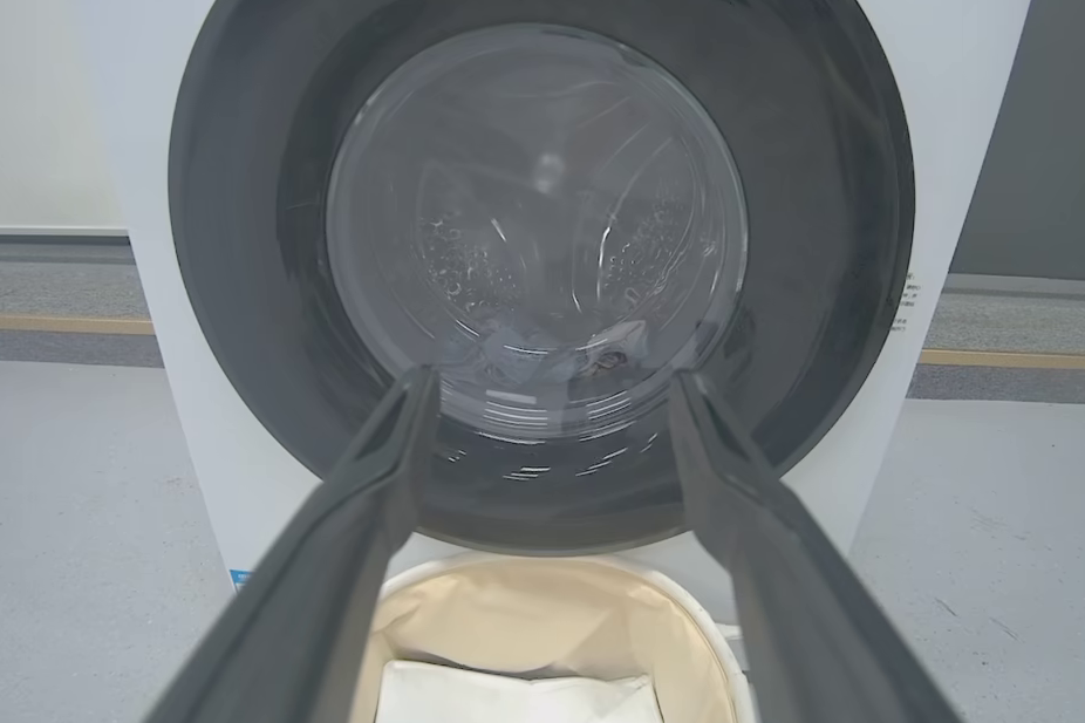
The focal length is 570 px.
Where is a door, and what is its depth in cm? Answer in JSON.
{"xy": [821, 206], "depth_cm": 37.5}
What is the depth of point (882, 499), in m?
0.949
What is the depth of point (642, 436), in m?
0.472
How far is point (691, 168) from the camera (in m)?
0.401
